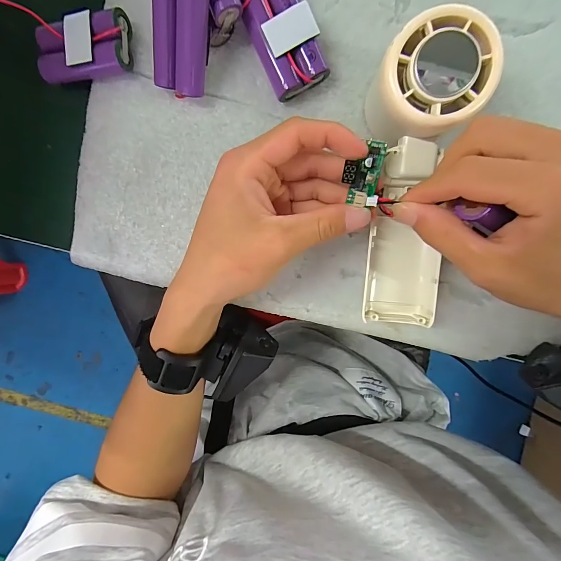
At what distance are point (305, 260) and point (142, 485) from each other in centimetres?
21.7

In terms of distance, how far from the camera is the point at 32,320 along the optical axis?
101.7 cm

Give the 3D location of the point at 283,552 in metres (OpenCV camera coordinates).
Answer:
(0.001, 0.157, 0.191)

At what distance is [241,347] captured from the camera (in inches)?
9.08

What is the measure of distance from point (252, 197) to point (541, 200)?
12.7 centimetres

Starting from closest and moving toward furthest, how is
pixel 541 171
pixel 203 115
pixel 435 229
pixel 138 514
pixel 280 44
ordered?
pixel 541 171 → pixel 435 229 → pixel 280 44 → pixel 203 115 → pixel 138 514

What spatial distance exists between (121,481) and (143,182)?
232 millimetres

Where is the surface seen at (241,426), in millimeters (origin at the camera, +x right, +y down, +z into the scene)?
(-44, 158, 355)

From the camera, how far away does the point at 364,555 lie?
199 mm

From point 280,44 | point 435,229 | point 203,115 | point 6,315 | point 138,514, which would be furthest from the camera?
point 6,315

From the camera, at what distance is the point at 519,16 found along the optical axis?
215mm

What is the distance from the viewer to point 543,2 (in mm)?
212

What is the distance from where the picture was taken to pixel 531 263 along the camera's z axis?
0.525 feet

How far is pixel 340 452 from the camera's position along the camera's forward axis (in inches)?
9.90

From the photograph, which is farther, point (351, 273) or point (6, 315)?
point (6, 315)

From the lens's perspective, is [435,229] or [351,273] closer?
[435,229]

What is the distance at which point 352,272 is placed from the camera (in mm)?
234

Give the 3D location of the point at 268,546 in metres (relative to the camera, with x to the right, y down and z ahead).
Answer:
(-0.008, 0.158, 0.195)

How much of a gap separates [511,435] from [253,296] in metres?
1.11

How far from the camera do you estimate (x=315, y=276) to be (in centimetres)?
23.6

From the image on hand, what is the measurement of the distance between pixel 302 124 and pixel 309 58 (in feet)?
0.22

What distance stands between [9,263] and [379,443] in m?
1.13
